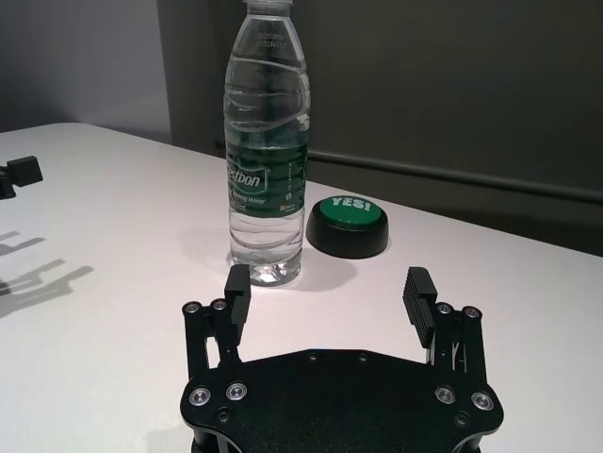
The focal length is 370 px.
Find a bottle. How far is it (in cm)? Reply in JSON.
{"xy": [268, 145], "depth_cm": 24.1}
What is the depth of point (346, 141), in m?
0.85
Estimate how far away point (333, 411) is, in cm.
9.6
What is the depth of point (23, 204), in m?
0.40
